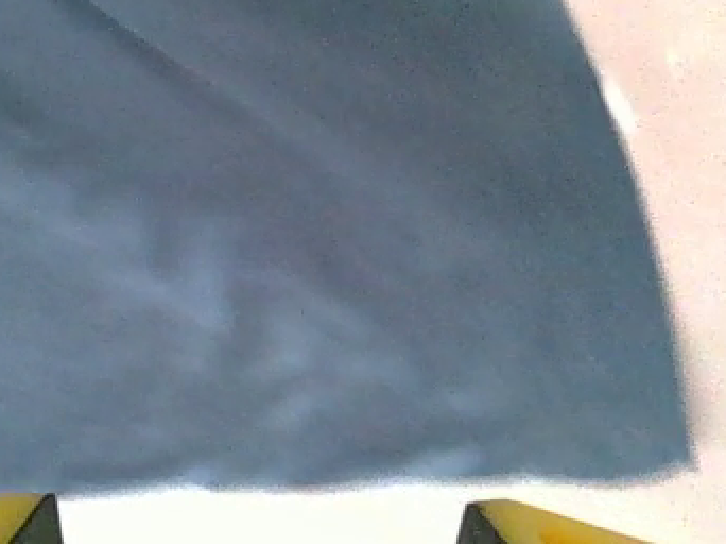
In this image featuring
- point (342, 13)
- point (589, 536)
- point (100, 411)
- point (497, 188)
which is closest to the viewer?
point (589, 536)

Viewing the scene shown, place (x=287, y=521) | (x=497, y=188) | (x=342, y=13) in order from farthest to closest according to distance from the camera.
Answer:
(x=287, y=521) → (x=497, y=188) → (x=342, y=13)

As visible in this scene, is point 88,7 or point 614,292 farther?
point 614,292

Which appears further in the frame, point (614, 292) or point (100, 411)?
point (100, 411)

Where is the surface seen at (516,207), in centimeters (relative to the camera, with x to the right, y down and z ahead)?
(3.1, -1.3, 17.6)

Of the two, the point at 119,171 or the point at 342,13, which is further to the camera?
the point at 119,171

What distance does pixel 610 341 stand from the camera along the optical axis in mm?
196

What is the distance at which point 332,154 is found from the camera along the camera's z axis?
0.560ft

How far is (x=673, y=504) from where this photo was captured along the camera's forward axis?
8.93 inches

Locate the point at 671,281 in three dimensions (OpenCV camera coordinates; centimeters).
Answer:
(6.4, 0.2, 18.5)

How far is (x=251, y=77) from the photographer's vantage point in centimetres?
16.1

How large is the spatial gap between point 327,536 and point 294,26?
15.3cm

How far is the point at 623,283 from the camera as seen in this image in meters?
0.186

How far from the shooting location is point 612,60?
15.7 cm

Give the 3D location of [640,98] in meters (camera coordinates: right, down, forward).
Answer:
(0.051, -0.032, 0.161)

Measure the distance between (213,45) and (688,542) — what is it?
0.587 feet

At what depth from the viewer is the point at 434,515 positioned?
0.775 ft

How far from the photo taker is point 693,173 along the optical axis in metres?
0.170

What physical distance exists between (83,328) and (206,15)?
0.294 feet

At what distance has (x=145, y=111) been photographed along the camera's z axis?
0.167 m

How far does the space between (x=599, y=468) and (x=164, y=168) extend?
132 mm

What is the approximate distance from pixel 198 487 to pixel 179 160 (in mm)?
107

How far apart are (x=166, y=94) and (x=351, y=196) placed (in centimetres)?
4.4
